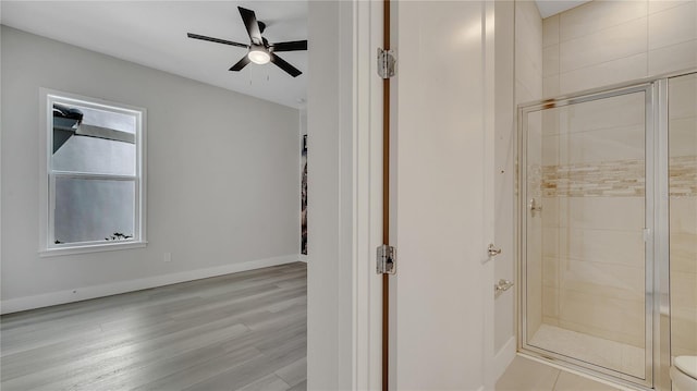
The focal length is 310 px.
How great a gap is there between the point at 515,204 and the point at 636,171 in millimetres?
890

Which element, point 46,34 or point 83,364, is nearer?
point 83,364

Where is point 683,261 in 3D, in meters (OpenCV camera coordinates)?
(2.15, 0.43, 1.97)

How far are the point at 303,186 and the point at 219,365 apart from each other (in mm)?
3712

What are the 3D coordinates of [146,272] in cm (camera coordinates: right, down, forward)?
(-254, 97, 387)

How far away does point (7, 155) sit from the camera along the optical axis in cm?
298

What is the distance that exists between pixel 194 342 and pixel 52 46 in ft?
11.1

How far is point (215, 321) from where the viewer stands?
2846mm

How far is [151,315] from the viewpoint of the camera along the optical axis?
9.79 feet

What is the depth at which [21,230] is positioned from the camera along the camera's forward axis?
3.05 metres

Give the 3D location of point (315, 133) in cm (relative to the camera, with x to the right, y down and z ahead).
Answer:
(-11, -20, 99)

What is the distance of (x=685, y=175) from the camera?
2.02m

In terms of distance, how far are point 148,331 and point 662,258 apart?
3.82 m

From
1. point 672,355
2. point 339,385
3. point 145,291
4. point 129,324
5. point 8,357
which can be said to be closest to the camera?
point 339,385

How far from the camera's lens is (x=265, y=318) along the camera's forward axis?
292 cm

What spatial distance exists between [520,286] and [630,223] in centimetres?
94

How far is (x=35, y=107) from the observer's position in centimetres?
313

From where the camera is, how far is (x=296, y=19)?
9.42ft

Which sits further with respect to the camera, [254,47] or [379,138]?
[254,47]

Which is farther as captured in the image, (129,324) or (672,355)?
(129,324)

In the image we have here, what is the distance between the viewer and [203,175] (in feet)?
14.5

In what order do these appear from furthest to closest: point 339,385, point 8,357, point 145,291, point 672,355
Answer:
point 145,291
point 8,357
point 672,355
point 339,385

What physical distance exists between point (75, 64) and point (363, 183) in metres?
4.13
